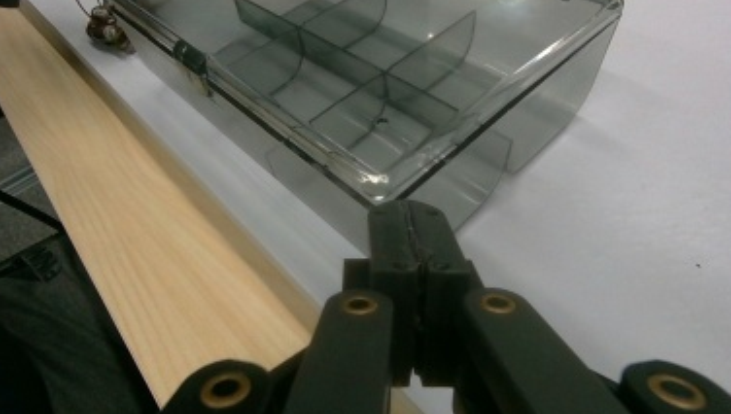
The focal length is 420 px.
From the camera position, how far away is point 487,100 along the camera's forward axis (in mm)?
124

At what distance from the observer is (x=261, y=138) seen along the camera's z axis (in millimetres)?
144

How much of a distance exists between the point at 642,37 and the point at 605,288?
14.6 cm

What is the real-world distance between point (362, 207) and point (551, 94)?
89 millimetres

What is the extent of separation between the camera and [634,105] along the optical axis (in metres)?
0.184

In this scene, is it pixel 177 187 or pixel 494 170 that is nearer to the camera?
pixel 494 170

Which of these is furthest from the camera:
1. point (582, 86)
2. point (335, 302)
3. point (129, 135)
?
point (129, 135)

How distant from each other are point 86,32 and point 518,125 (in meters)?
0.270

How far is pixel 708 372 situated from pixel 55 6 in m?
0.417

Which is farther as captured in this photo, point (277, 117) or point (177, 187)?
point (177, 187)

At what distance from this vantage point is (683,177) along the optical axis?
15.9cm

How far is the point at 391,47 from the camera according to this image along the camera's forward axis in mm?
223

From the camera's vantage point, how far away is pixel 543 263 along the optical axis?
14.4 cm

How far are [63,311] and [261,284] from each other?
22.2cm

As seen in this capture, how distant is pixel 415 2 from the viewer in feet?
0.734

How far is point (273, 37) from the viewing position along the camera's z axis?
0.225 meters

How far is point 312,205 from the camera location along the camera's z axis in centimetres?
15.6

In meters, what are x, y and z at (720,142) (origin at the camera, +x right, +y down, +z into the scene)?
(0.140, -0.025, 0.167)

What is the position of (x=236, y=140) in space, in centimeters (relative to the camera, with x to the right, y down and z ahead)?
(-5.6, -2.9, 18.4)

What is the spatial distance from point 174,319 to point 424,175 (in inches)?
4.65

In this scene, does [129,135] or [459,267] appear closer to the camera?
[459,267]

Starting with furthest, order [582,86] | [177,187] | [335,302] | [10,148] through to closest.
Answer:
[10,148], [177,187], [582,86], [335,302]

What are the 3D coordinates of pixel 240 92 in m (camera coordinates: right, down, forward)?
(-0.042, -0.038, 0.140)
